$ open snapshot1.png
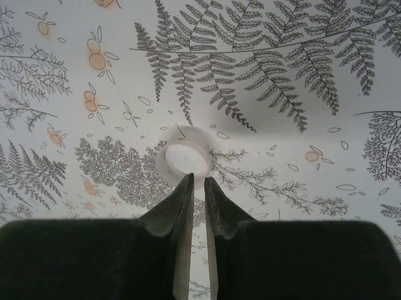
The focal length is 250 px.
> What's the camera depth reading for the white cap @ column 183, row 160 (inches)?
Roughly 7.5 in.
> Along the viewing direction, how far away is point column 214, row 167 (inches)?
Around 7.2 in.
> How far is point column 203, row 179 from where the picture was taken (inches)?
It's about 7.6 in away.
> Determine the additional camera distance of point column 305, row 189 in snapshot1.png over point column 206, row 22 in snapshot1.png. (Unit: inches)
It's 1.4 in farther away.
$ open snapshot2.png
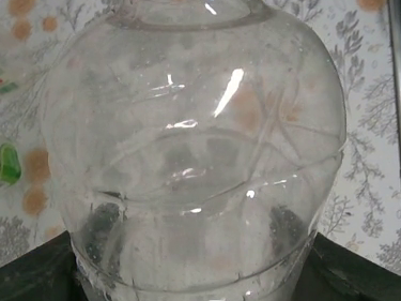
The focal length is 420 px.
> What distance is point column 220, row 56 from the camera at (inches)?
The camera is 2.8 in from point column 220, row 56.
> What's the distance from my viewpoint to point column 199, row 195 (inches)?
Somewhere near 2.8 in.
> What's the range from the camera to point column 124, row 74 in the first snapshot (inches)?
6.6 in or so.
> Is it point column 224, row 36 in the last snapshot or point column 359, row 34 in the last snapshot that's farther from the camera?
Point column 359, row 34 in the last snapshot is farther.
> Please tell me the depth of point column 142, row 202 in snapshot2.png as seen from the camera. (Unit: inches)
The camera is 2.8 in from point column 142, row 202 in snapshot2.png.
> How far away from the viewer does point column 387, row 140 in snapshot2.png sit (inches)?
Approximately 15.6 in.
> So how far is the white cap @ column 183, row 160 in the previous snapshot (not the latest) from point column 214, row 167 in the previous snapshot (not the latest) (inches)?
roughly 1.0 in
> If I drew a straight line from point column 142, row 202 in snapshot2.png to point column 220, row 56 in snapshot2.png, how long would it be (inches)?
Roughly 1.1 in in a straight line.
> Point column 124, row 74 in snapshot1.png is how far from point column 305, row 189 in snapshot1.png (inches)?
That's roughly 5.8 in.
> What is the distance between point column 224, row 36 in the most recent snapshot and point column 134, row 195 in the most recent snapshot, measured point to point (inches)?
It's about 1.2 in.
